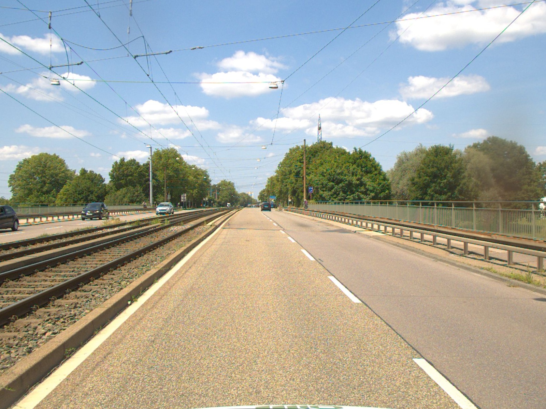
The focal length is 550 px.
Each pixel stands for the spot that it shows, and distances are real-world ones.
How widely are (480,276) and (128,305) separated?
7.89 m

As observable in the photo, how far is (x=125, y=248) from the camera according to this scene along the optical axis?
17264mm

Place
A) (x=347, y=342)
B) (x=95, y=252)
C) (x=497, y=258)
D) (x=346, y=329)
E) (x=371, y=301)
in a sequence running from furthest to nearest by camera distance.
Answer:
(x=95, y=252), (x=497, y=258), (x=371, y=301), (x=346, y=329), (x=347, y=342)

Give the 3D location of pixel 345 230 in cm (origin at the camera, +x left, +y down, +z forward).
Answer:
(-381, 129, 2899)

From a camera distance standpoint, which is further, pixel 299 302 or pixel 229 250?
pixel 229 250

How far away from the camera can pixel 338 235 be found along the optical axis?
82.1ft

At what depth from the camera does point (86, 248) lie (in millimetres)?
16803

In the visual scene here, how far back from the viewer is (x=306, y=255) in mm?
15574

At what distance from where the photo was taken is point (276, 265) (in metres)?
13.3

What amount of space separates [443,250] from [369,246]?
302 cm

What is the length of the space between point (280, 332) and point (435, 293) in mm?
4128

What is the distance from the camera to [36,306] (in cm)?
735

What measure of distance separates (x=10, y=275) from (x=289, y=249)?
30.5ft

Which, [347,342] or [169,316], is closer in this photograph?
[347,342]

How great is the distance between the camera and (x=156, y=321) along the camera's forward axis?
7.01 m

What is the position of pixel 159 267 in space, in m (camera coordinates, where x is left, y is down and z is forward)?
(2.39, 1.25, 11.57)

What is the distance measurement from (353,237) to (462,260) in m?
9.52

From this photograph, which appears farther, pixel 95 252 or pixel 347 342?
pixel 95 252

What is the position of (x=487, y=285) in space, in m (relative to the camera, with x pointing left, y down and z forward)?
(-4.20, 1.51, 10.83)

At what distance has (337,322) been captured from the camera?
23.2ft

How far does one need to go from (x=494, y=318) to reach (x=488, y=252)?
746cm

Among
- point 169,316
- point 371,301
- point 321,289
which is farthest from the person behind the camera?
point 321,289

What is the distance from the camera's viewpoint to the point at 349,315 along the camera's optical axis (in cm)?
753
